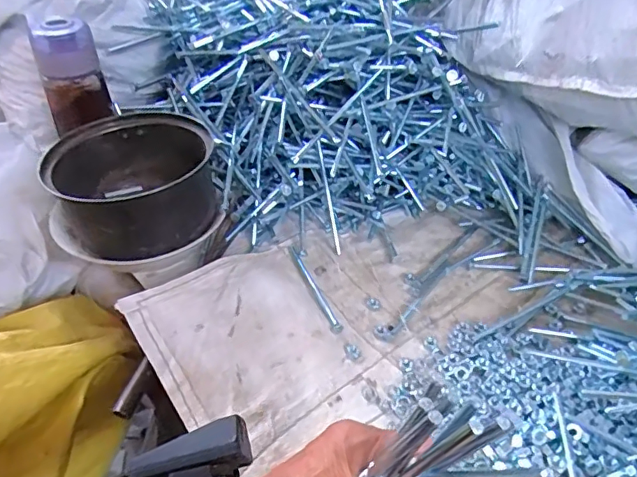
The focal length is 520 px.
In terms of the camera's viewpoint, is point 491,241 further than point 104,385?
Yes

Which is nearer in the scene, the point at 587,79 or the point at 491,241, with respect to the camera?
the point at 587,79

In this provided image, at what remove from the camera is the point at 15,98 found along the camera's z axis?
25.81 inches

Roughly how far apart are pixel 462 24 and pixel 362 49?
0.119 meters

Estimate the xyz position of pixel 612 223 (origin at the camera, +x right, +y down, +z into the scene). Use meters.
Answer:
(0.332, -0.017, 0.585)

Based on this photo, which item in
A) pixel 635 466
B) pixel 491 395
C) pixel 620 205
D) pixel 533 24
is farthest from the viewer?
pixel 620 205

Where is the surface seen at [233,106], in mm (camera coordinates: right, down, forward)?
(-108, -168, 660)

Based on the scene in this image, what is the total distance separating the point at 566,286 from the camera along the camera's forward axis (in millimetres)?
556

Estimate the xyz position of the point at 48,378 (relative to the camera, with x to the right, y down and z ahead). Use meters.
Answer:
(-0.246, 0.127, 0.472)

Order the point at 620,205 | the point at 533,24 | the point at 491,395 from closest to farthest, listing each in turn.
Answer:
1. the point at 491,395
2. the point at 533,24
3. the point at 620,205

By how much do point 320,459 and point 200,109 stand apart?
1.592 ft

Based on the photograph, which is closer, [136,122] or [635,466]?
[635,466]

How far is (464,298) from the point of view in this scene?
56.4cm

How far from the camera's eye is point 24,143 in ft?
1.912

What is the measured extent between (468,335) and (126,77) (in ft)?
1.711

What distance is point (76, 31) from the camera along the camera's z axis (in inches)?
20.87

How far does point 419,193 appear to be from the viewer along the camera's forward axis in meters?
0.649

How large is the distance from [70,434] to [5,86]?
44.1 cm

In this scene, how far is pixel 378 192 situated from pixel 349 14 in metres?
0.214

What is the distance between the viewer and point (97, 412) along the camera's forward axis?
52.7cm

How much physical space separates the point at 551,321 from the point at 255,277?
30.9cm

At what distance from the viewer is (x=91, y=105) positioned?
1.969 feet

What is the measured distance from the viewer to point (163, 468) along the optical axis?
30.7 cm
